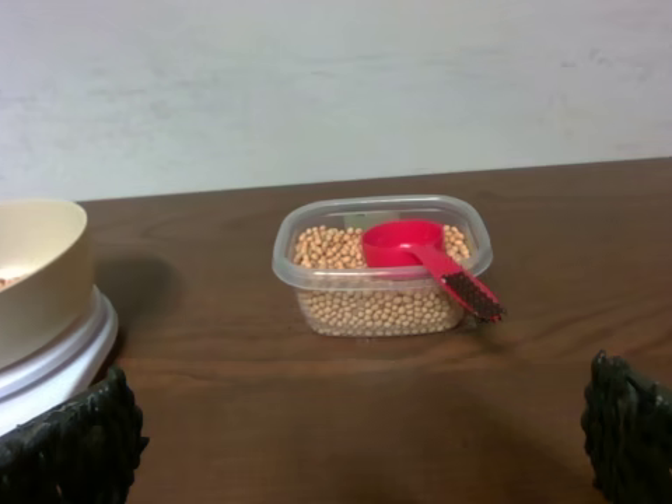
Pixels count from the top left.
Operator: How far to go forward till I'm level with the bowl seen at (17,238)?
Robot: 27.0 centimeters
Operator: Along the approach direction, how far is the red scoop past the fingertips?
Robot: 22.1 centimeters
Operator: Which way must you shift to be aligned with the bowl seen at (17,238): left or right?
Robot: left
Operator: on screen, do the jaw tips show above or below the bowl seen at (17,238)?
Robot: below
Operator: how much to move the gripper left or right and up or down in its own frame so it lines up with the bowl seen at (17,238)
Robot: left by 27.9 centimeters / down by 7.6 centimeters
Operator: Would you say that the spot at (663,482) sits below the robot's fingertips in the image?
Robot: yes
